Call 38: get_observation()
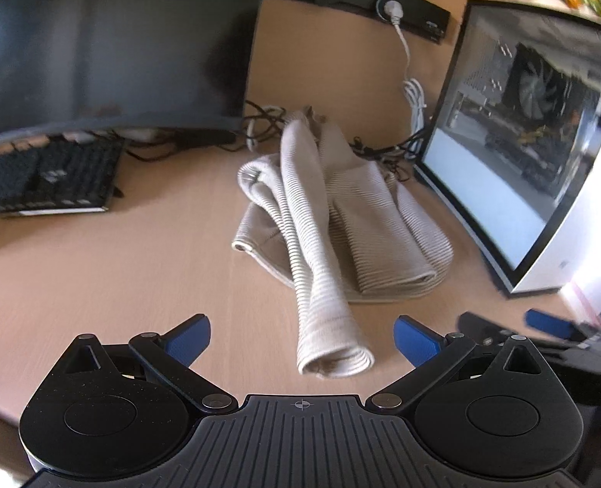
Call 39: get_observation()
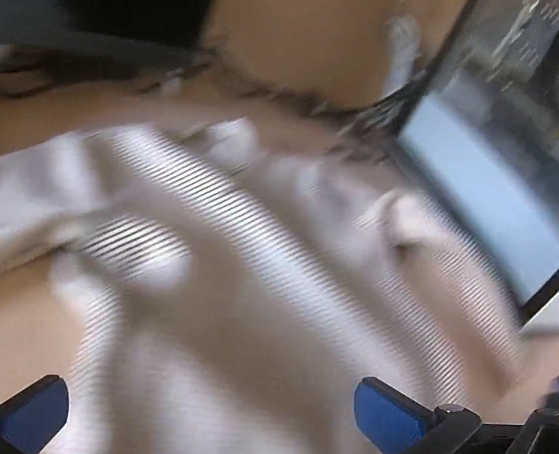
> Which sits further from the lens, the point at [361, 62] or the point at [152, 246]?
The point at [361, 62]
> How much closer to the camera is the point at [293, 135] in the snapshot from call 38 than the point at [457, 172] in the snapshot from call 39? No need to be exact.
24 cm
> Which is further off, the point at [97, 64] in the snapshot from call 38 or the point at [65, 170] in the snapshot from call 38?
The point at [65, 170] in the snapshot from call 38
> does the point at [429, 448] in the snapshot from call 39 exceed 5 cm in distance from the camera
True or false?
True
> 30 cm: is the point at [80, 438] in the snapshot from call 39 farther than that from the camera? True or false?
False
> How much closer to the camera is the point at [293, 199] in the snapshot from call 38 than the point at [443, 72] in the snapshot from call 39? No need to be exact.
34 cm
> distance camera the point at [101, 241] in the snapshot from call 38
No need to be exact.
31 cm
